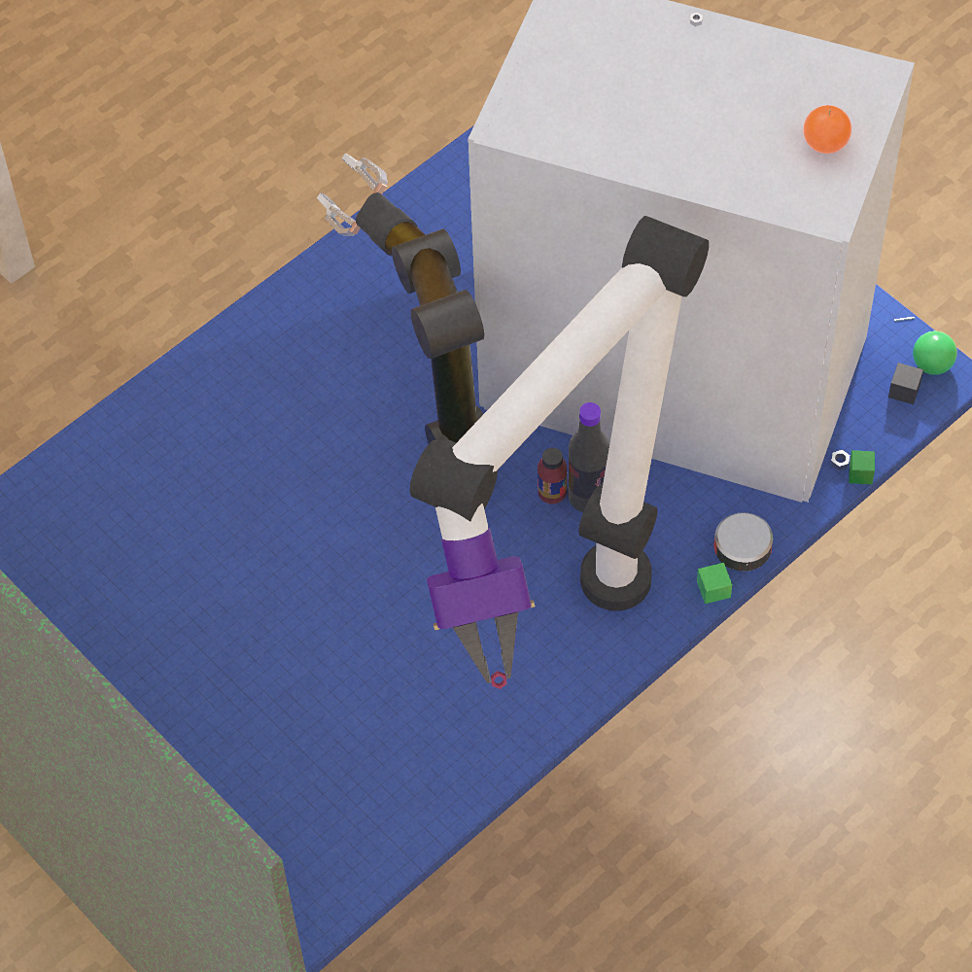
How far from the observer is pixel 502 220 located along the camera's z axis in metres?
3.644

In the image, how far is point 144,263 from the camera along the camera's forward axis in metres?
5.381

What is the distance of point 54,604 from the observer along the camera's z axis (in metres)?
3.904

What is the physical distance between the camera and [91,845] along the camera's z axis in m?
4.128

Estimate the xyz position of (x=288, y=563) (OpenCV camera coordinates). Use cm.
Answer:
(-29.2, 11.4, 393.1)

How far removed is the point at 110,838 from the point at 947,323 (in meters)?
2.139

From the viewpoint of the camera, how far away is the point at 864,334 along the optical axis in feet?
13.368

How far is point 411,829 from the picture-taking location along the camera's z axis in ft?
12.144

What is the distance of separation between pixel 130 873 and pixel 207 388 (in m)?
0.748

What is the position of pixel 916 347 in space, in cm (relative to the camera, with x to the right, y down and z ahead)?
(65.6, -21.1, 405.3)

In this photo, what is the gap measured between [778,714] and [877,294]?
3.183 feet

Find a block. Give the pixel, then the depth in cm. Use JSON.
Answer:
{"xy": [861, 467], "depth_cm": 395.2}

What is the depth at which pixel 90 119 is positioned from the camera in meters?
5.583

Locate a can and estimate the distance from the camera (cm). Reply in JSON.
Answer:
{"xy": [743, 541], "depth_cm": 389.3}

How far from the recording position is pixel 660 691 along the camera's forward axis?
15.897ft

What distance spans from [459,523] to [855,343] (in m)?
0.867

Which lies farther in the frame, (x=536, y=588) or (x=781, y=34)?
(x=536, y=588)

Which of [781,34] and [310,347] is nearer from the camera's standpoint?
[781,34]
